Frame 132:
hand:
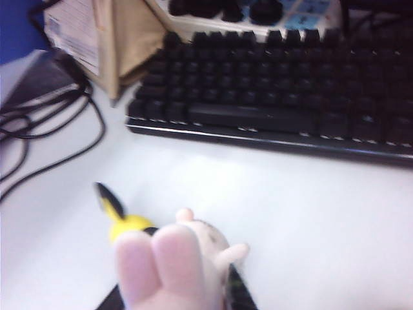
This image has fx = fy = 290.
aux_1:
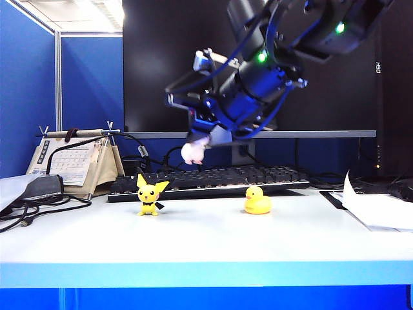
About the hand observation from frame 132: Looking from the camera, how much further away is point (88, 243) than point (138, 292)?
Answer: 17.3 centimeters
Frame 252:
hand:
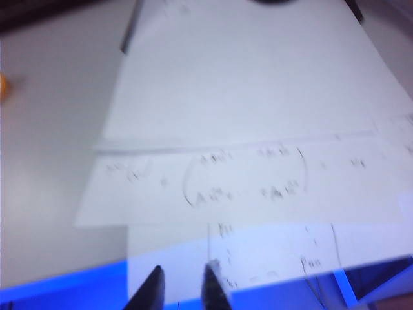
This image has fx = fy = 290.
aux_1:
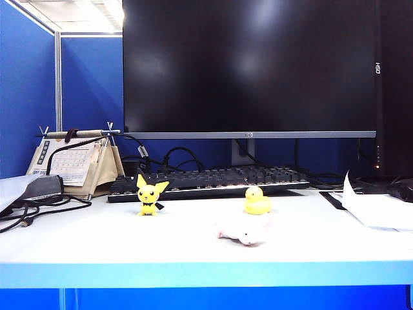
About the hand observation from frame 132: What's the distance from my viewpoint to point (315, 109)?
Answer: 24.4 centimeters
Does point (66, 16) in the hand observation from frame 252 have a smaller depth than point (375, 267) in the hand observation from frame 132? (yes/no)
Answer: no
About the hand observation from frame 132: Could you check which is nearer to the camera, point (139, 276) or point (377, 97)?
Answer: point (139, 276)
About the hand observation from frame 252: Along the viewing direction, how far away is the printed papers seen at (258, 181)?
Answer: 20.3 centimeters
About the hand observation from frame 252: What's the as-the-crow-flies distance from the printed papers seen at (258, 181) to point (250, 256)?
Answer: 5.1 centimeters
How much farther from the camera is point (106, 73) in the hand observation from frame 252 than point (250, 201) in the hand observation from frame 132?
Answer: 6.2 centimeters
